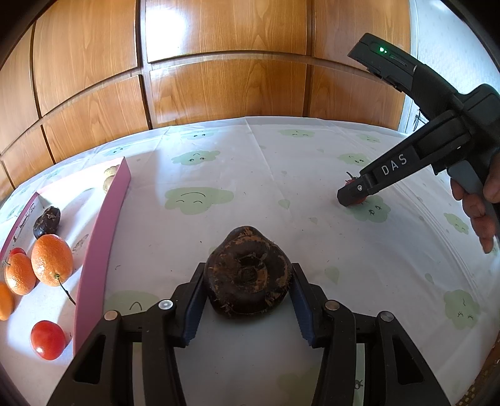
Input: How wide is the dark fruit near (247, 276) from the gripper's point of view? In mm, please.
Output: ~44 mm
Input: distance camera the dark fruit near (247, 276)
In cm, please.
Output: ~9.4 cm
